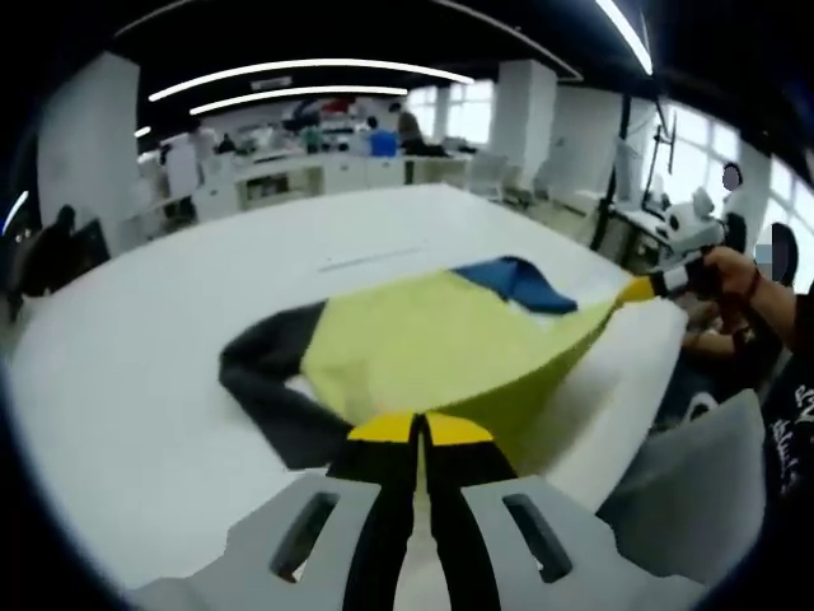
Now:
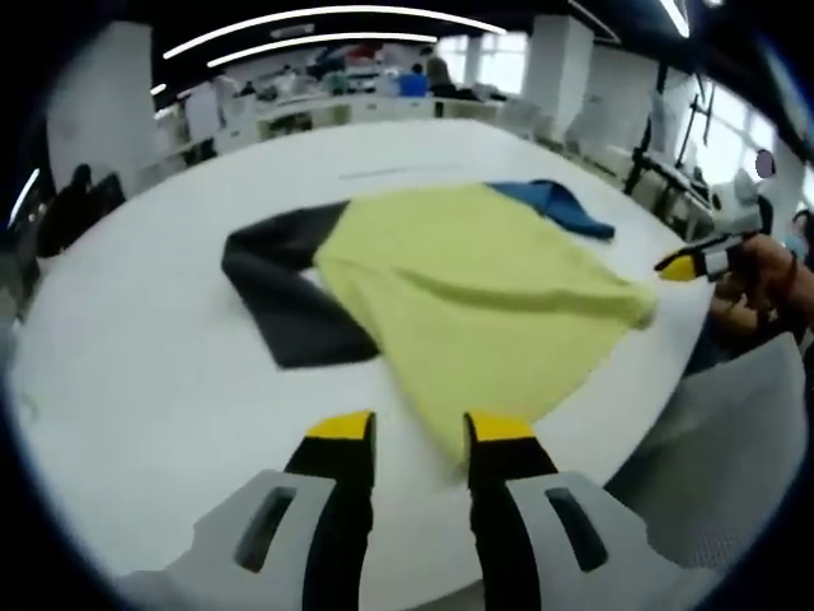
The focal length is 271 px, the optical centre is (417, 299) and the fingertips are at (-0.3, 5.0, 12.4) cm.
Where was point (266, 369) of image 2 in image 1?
[271, 471]
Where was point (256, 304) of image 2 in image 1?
[257, 415]
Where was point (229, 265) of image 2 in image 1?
[227, 381]
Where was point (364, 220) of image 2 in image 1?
[343, 321]
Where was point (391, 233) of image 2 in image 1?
[367, 337]
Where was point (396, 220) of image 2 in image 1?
[371, 322]
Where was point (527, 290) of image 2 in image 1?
[494, 386]
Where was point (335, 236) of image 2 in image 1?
[317, 339]
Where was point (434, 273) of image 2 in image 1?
[408, 378]
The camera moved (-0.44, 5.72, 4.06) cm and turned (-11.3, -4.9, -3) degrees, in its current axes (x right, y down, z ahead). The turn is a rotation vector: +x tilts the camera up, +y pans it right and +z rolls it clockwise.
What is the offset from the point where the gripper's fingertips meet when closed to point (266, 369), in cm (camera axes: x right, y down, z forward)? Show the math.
Match in image 1: (271, 471)
Lens distortion: too large to triangulate
Depth by eye ≈ 19.3 cm
Right of the camera ≈ -12.4 cm
Down from the camera ≈ 5.8 cm
Offset = (right, down, depth) - fingertips = (-12.4, 5.8, 19.3) - (-0.3, 5.0, 12.4) = (-12.1, 0.8, 6.9) cm
Would closing now pinch that exact spot? no
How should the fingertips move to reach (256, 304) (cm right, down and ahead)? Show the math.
Match in image 1: (257, 415)
Lens distortion: too large to triangulate
Depth by eye ≈ 22.1 cm
Right of the camera ≈ -15.0 cm
Down from the camera ≈ 0.5 cm
Offset = (right, down, depth) - fingertips = (-15.0, 0.5, 22.1) - (-0.3, 5.0, 12.4) = (-14.7, -4.5, 9.7) cm
Would closing now pinch that exact spot? no
